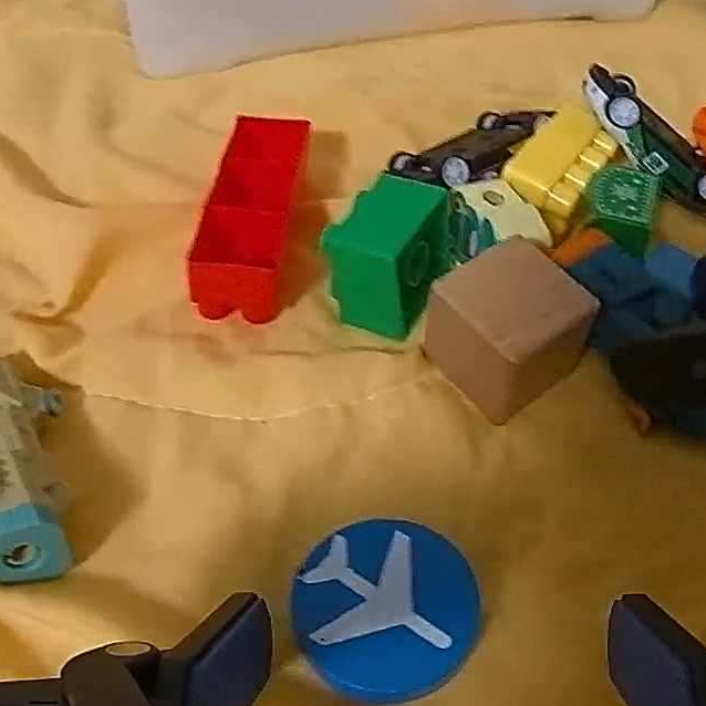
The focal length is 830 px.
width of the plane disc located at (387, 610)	0.04 meters
